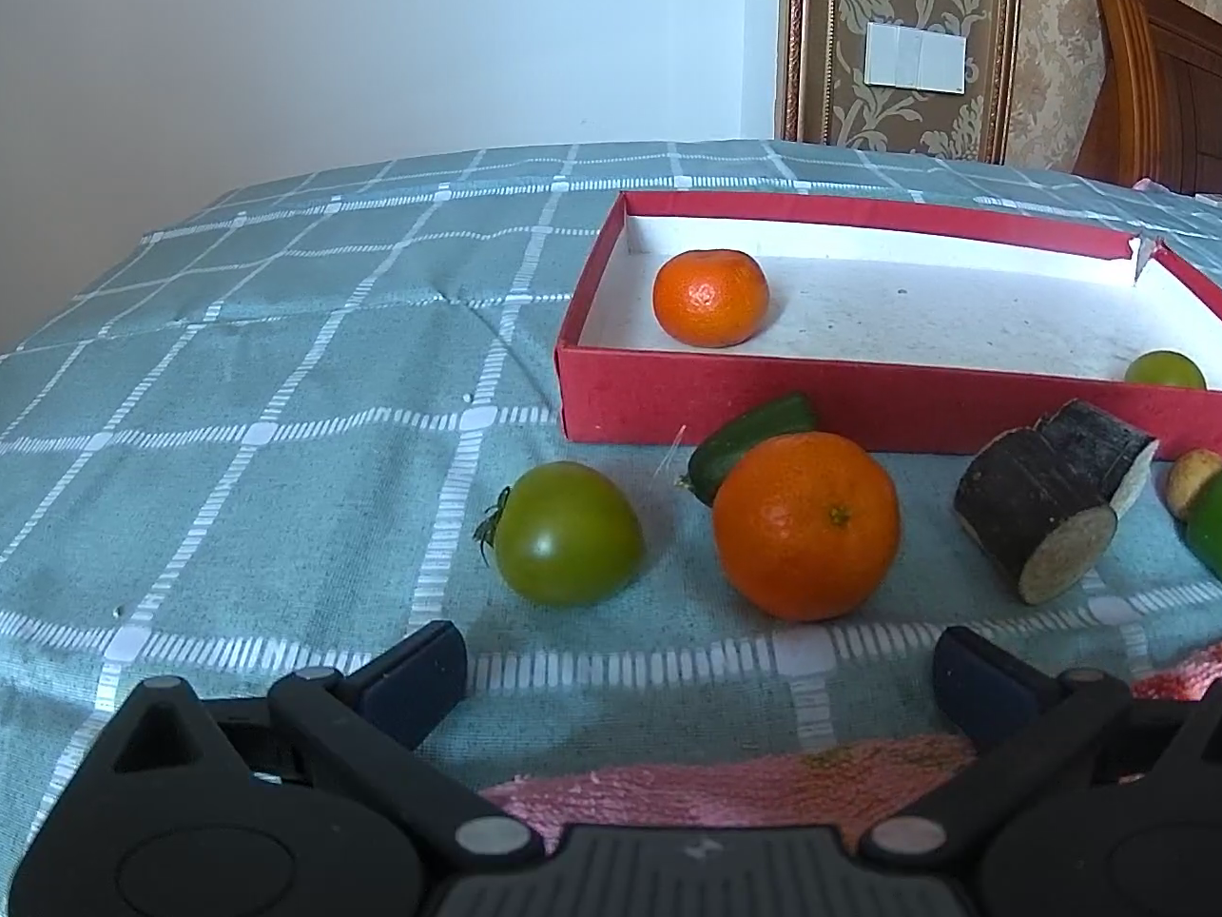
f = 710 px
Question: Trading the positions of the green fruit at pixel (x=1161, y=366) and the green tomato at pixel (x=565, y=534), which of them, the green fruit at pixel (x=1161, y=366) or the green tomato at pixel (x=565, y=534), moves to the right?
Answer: the green tomato

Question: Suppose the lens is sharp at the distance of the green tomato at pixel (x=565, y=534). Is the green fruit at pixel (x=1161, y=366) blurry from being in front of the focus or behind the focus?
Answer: behind the focus

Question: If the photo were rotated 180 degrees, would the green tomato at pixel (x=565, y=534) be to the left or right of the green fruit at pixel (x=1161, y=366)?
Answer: right

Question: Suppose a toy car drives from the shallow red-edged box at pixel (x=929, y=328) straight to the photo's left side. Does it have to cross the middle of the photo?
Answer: yes

